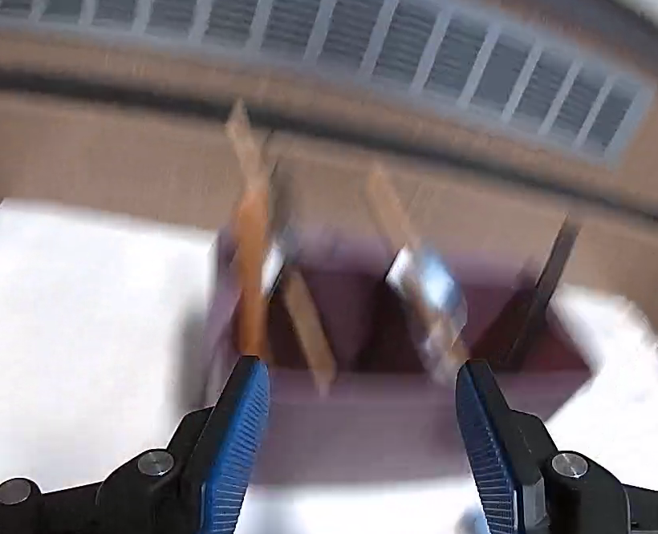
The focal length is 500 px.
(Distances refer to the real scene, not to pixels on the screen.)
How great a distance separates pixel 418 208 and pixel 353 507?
233mm

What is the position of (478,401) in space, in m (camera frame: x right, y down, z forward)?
(0.032, 0.029, 0.100)

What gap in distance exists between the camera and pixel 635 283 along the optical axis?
482mm

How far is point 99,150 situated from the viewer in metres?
0.319

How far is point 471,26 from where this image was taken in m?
0.289

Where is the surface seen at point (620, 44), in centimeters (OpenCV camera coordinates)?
(22.1, -16.8, 30.0)

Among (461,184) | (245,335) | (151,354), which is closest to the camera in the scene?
(245,335)

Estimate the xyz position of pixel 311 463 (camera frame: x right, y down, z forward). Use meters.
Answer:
(-0.009, 0.092, 0.217)

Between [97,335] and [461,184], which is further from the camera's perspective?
[461,184]

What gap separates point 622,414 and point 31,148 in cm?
50.6

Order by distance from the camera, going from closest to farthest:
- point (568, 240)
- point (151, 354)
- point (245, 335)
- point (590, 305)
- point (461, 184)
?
point (245, 335)
point (568, 240)
point (151, 354)
point (461, 184)
point (590, 305)

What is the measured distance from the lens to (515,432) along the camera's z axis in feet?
0.286

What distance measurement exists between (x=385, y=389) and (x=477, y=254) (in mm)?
268

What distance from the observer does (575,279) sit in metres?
0.462

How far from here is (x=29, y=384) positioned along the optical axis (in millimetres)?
232

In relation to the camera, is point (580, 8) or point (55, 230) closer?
point (580, 8)

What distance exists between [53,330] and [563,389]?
28.5cm

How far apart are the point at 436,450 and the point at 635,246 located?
0.359 metres

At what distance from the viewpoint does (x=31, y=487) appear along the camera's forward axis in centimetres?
7.1

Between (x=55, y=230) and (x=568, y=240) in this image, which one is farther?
(x=55, y=230)

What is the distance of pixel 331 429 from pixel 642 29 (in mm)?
359

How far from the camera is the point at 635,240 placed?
43.9 cm

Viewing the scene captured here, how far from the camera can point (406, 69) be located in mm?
306
